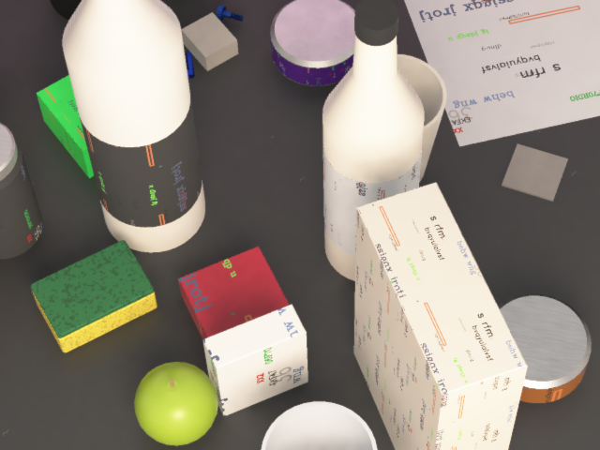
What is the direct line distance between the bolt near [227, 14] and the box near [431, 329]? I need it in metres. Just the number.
0.52
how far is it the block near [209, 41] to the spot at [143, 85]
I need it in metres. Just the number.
0.30
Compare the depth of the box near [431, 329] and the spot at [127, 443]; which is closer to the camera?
box near [431, 329]
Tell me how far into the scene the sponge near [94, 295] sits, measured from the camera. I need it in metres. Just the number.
1.21
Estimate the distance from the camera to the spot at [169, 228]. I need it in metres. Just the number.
1.25
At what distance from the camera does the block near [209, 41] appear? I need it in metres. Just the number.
1.37
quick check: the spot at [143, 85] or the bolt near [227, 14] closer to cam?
spot at [143, 85]
